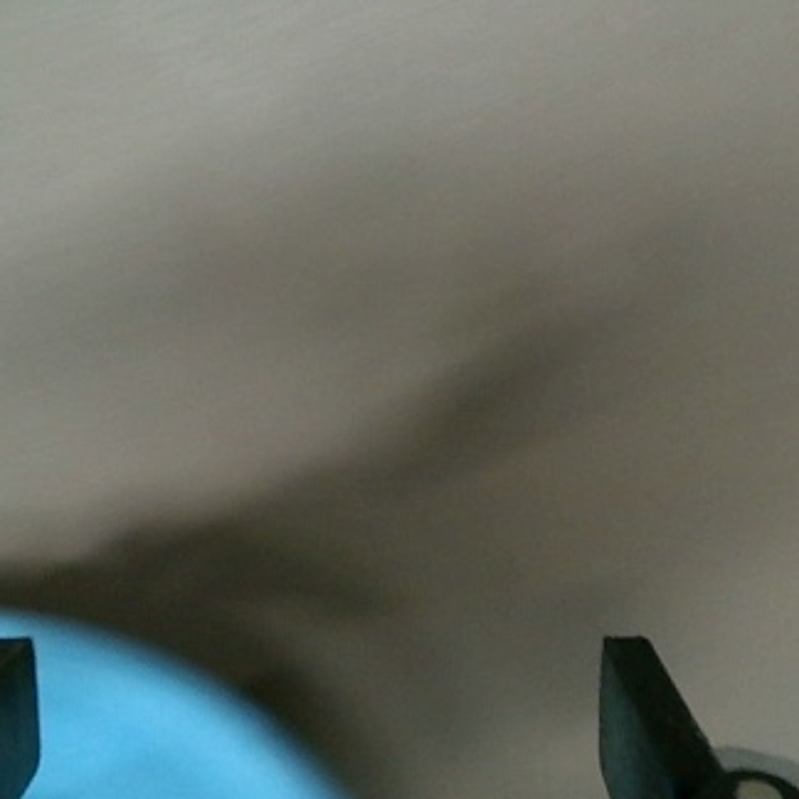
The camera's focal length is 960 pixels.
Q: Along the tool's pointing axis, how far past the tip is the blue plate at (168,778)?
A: around 0.036 metres
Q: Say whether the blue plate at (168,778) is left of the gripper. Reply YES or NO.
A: YES
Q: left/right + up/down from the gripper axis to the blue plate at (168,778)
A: 0.036 metres to the left / 0.045 metres down
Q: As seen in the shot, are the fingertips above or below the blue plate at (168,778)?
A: above
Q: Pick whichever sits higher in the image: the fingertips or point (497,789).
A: the fingertips
